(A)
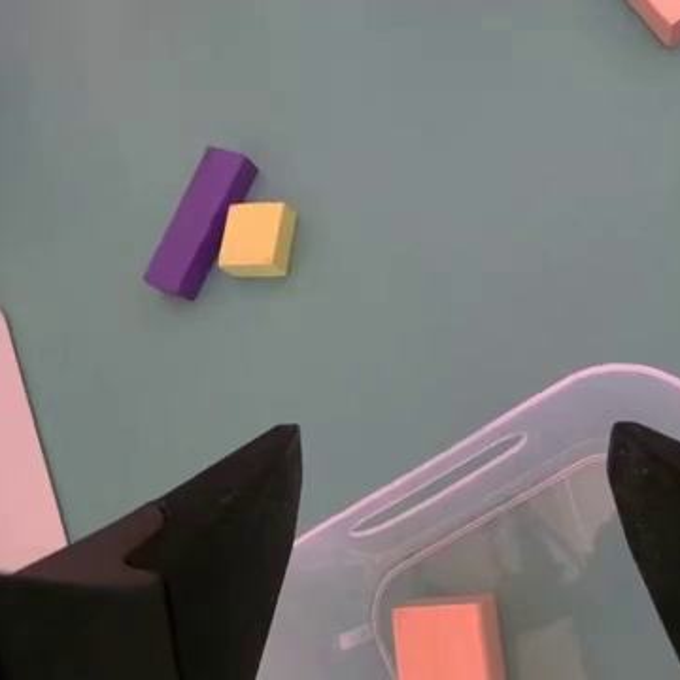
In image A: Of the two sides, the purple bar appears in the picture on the left.
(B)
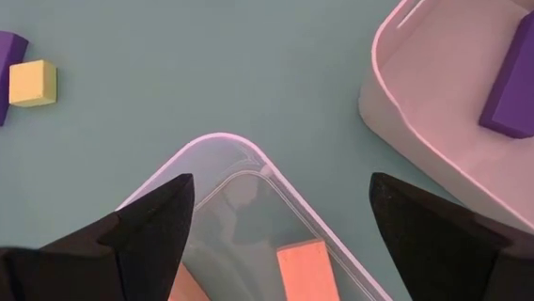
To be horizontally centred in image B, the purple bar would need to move right.
